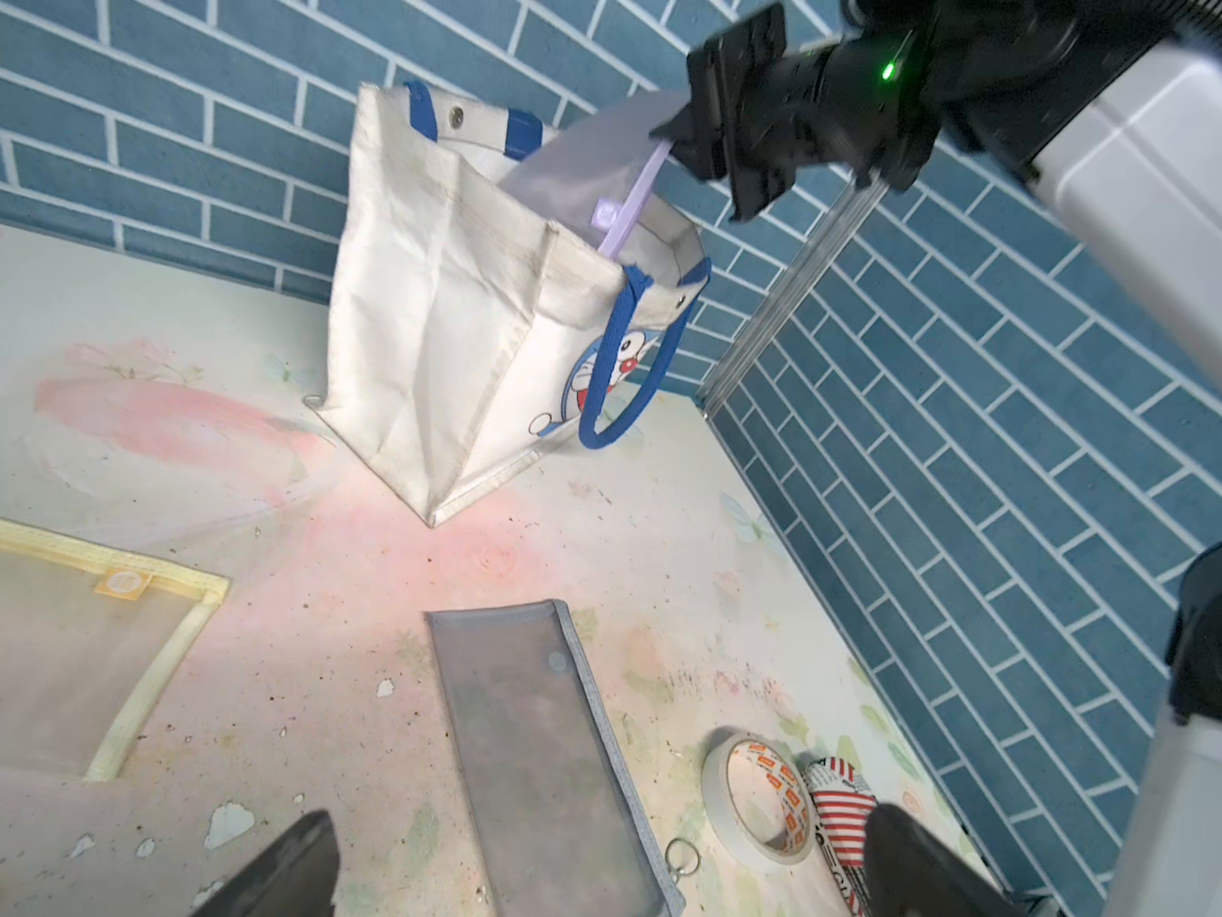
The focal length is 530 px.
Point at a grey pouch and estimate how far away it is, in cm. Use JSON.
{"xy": [582, 888], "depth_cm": 33.1}
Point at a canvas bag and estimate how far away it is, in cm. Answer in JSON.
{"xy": [482, 312], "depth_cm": 36.7}
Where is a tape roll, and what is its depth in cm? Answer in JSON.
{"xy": [763, 856], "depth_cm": 38.5}
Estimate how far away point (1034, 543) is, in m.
0.58
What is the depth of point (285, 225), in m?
0.51
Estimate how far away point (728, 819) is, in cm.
39.4
